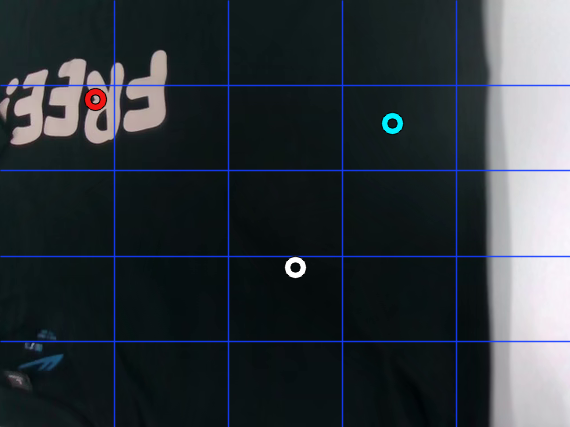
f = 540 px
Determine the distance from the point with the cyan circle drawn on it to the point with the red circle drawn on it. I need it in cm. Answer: 20.9
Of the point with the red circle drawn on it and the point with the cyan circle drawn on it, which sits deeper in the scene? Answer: point with the red circle drawn on it
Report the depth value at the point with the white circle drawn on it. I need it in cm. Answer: 25.7
